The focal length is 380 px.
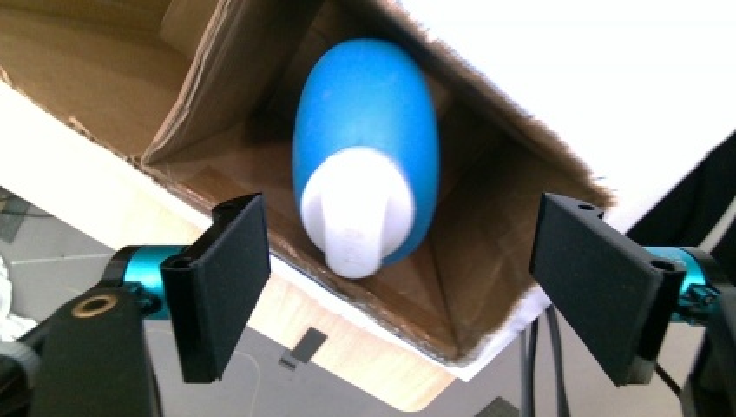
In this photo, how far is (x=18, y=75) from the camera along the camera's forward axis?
0.478 ft

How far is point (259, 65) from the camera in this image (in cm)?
20.5

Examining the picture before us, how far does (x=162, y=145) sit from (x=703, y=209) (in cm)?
48.6

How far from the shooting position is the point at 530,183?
201mm

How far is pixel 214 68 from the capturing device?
5.74 inches

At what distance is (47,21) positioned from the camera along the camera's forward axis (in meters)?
0.190

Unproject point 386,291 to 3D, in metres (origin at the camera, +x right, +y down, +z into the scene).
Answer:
(0.009, 0.039, 0.179)

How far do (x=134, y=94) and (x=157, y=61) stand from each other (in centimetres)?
6.5

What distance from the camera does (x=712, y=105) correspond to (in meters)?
0.274

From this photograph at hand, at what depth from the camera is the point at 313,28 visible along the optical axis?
268mm

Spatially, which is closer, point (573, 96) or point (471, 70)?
point (471, 70)

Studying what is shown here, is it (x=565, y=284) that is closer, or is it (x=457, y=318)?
(x=565, y=284)

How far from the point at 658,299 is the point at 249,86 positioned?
0.203 m

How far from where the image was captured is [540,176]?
194 millimetres

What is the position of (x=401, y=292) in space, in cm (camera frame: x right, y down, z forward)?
(1.7, 4.2, 18.8)

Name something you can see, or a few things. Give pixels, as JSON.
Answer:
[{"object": "white cap", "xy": [365, 153]}]

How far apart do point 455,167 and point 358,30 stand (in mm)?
124

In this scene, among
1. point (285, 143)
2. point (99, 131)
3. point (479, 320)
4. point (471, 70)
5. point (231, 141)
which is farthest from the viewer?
point (285, 143)
